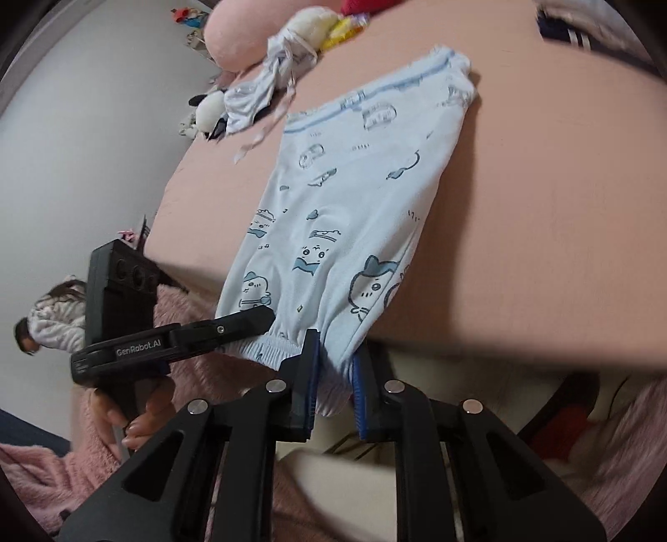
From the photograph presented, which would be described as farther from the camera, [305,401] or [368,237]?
[368,237]

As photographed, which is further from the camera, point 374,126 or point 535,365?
point 374,126

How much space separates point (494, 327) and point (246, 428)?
0.438ft

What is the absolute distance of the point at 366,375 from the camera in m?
0.089

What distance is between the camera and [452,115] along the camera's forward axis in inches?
6.11

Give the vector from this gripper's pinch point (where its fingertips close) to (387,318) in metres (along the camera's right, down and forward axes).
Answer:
(0.036, -0.006, 0.037)

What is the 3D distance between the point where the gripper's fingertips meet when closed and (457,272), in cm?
8.8

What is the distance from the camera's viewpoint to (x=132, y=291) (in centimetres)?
17.6

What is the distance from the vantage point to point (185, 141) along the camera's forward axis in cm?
170.5

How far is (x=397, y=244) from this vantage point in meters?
0.121

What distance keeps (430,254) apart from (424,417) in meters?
0.116

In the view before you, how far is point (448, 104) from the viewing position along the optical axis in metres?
0.163

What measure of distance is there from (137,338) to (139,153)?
2.151 meters

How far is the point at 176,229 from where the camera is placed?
55.0 centimetres

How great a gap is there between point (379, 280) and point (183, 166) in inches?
41.12

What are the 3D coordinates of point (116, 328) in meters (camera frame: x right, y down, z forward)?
(-0.172, 0.045, 0.149)

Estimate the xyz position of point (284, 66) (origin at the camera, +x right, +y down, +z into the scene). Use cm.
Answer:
(-10.0, -44.4, 41.4)

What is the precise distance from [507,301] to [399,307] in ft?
0.231

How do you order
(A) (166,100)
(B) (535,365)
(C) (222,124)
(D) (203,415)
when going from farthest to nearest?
1. (A) (166,100)
2. (C) (222,124)
3. (B) (535,365)
4. (D) (203,415)

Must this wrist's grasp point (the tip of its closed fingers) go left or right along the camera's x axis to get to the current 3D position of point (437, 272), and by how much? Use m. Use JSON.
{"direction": "right", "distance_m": 0.067}

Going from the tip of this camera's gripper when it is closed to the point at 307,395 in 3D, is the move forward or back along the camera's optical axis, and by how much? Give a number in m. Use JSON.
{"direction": "back", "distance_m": 0.045}

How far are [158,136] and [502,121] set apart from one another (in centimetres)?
227.4

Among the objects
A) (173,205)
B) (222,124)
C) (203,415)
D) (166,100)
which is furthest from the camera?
(166,100)

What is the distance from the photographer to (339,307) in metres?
0.113

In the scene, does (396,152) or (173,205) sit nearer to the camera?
(396,152)

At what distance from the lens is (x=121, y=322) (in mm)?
156

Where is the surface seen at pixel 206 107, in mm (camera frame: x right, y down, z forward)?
(-347, -458, 542)
